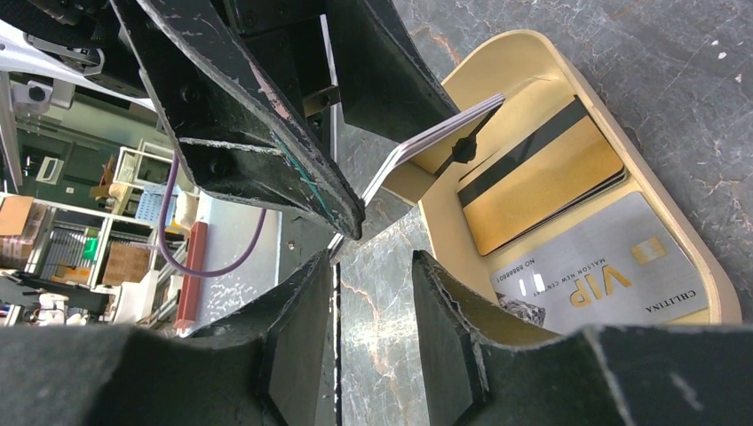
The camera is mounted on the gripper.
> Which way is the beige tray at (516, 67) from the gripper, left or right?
right
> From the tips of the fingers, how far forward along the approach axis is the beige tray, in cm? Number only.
12.5
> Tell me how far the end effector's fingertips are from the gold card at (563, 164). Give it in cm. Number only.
11.5
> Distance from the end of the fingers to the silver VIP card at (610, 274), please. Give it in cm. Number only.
10.8
